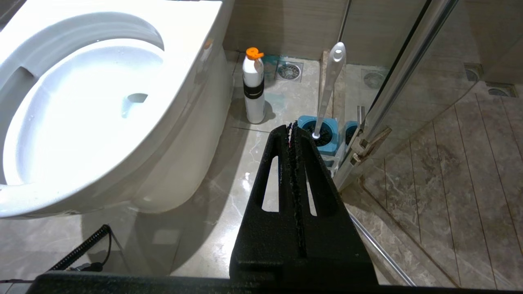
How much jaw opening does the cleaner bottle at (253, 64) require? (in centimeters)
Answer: The cleaner bottle at (253, 64): about 5.6 centimeters.
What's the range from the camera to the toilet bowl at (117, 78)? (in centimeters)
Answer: 62.0 centimeters from the camera.
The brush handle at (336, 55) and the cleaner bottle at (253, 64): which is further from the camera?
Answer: Looks like the cleaner bottle.
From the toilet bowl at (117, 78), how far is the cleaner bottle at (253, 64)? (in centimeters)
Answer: Estimated: 33.0 centimeters.
